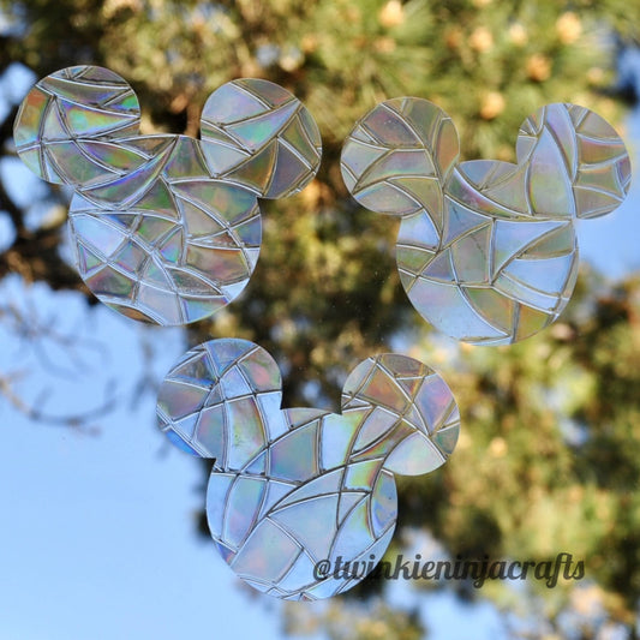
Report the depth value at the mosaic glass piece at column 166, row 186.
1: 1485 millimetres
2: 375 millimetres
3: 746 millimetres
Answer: 2
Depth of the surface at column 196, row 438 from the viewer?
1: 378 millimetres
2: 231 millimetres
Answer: 1
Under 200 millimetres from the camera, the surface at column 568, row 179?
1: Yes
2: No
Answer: 2
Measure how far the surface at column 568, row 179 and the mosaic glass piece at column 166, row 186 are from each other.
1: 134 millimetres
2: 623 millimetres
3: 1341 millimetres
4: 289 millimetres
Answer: 1
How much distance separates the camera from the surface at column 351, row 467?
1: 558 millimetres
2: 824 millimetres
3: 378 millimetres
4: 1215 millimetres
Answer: 3
